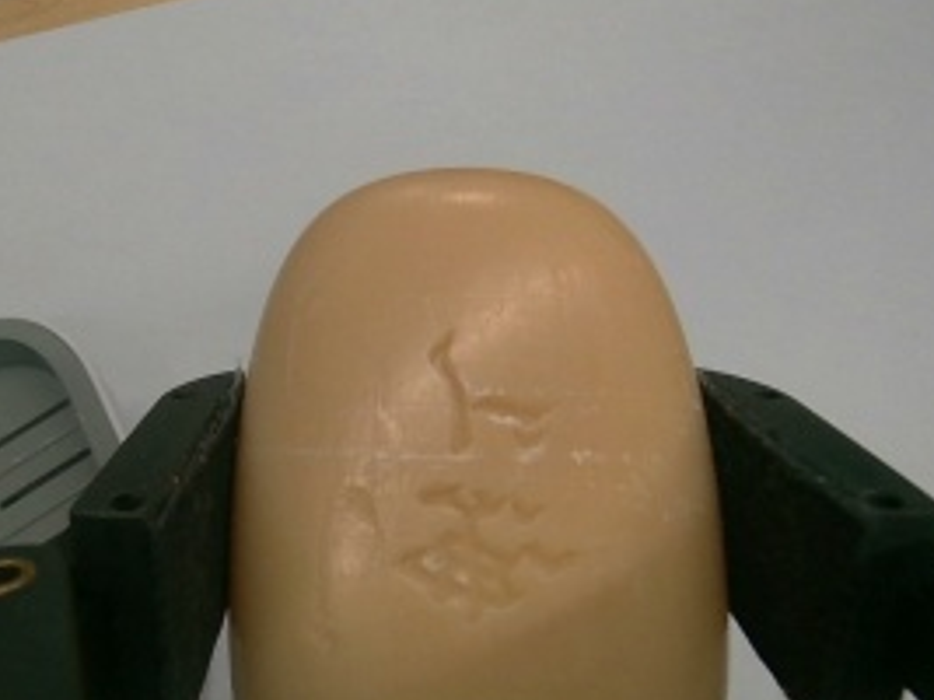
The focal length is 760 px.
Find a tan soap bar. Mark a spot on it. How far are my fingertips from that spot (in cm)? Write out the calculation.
Where the fingertips would meet: at (453, 425), depth ~ 11.2 cm
Tan soap bar: at (480, 565), depth ~ 7.5 cm
Ahead = object depth - fingertip depth = 7.5 - 11.2 = -3.7 cm
Right of the fingertips ~ -0.1 cm
Down from the fingertips ~ 1.2 cm
Distance = sqrt(ahead**2 + right**2 + down**2) = sqrt((-3.7)**2 + (-0.1)**2 + 1.2**2) = 3.9 cm
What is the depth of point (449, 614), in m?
0.073
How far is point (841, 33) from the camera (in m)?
0.386
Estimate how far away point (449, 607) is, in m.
0.073
